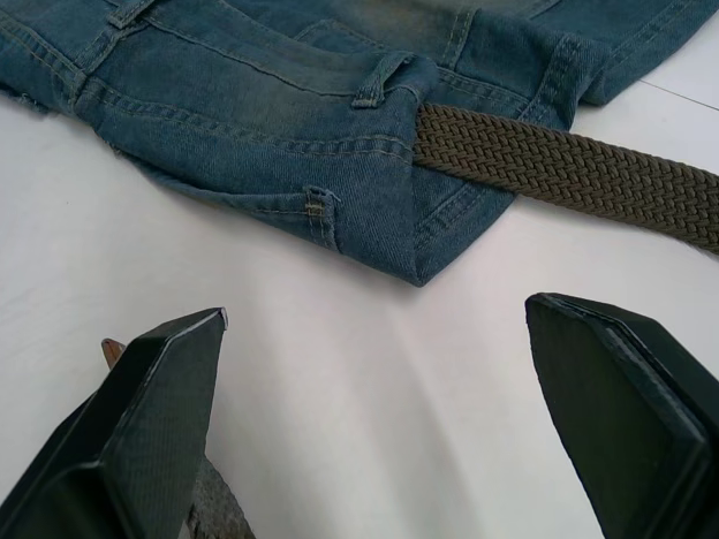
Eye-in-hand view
How far is the surface at 265,226 beyond the surface at 570,304 as seen from the camera?
A: 5.2 inches B: 9.2 inches
=> A: 5.2 inches
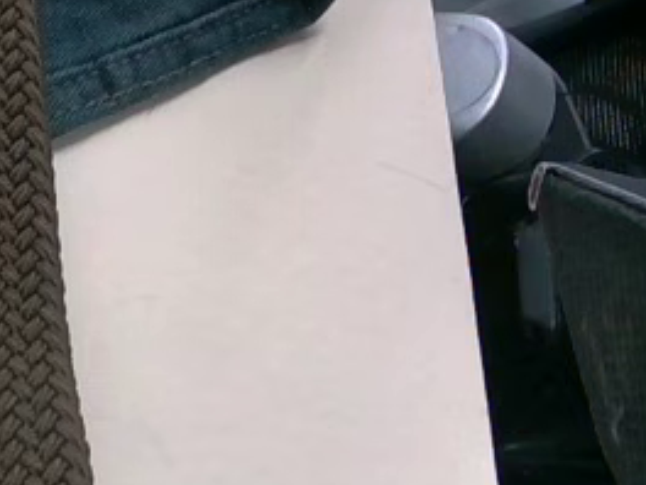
How far is the surface at 182,74 beyond the surface at 11,189 as seen from the camera?
A: 3.1 inches B: 1.8 inches
=> B: 1.8 inches
